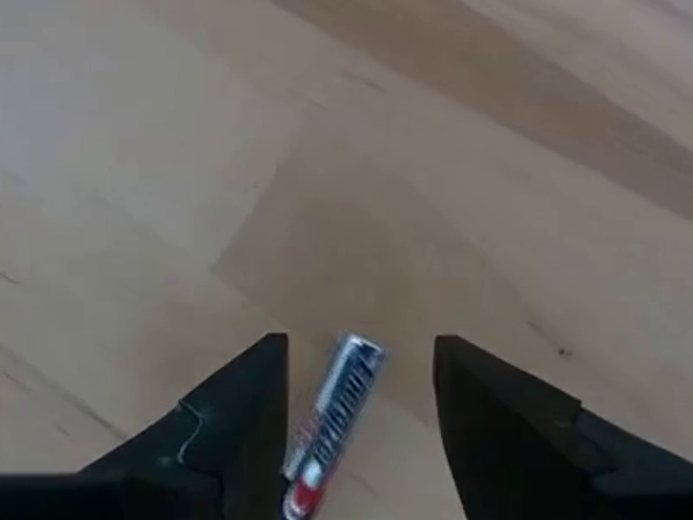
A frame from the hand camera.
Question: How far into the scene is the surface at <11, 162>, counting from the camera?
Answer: 14.1cm or so.

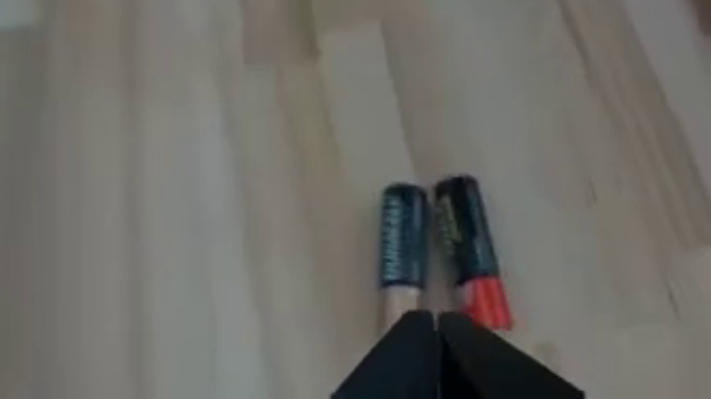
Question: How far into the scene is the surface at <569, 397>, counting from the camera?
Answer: 7.4cm or so.

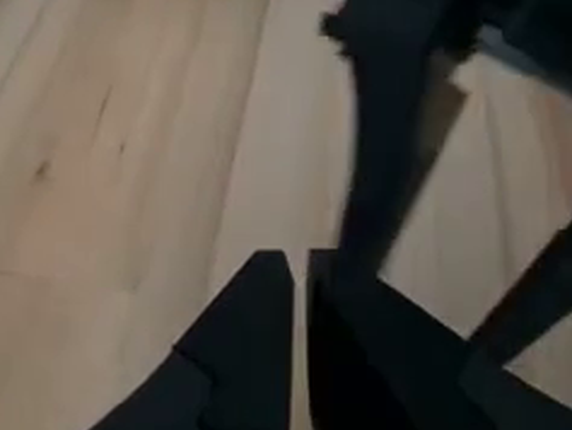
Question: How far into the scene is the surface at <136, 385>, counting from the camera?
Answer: 22.3cm or so.

